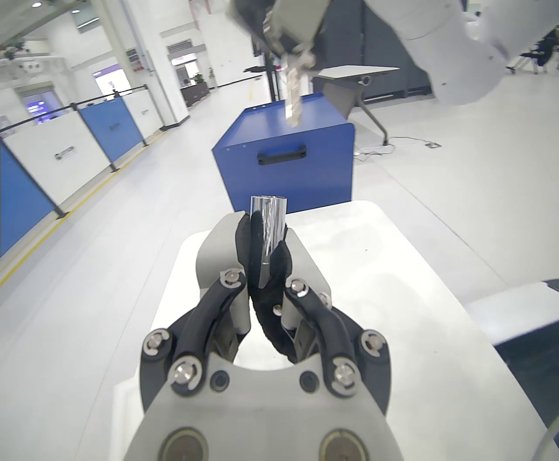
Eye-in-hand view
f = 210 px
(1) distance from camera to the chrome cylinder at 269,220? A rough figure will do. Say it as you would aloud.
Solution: Eleven centimetres.
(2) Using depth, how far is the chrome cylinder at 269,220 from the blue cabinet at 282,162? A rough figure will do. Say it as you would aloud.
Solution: Fifty-five centimetres.
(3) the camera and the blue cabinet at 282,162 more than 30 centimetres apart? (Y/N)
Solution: Y.
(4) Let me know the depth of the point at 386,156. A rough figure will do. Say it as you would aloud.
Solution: Two hundred fourteen centimetres.
